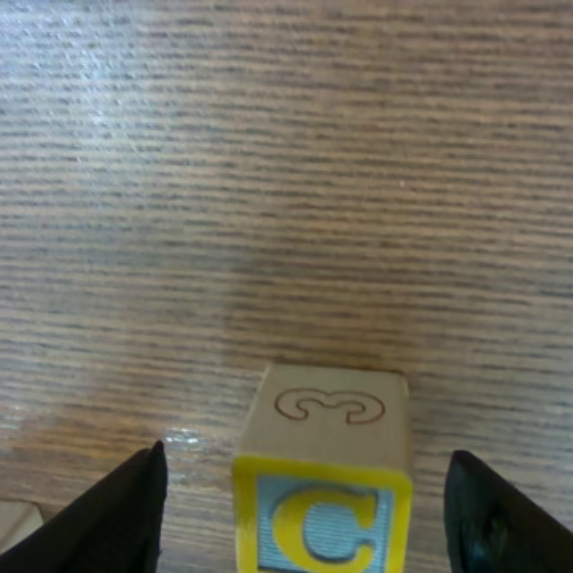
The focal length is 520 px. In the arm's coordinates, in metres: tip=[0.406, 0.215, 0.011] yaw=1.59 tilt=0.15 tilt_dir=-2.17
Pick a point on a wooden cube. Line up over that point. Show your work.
Wooden cube: pixel (322, 463)
Going straight down, the gripper lands at: (304, 474)
Error right in the picture ≈ 0.004 m
Error up in the picture ≈ 0.011 m
Picture right, in the arm's axes = (cos(yaw), sin(yaw)) = (cos(1.59), sin(1.59)) = (-0.019, 1.000)
Picture up, in the arm's axes = (-sin(yaw), cos(yaw)) = (-1.000, -0.019)
Move = error right × picture right + error up × picture up = 0.004 × (-0.019, 1.000) + 0.011 × (-1.000, -0.019) = (-0.011, 0.004) m
Target = tip + move = (0.406, 0.215) + (-0.011, 0.004) = (0.395, 0.219) m
Distance to move = √((-0.011)² + 0.004²) = 0.012 m
Lined up to begin with (within 0.02 m)? 0.012 < 0.02, so yes
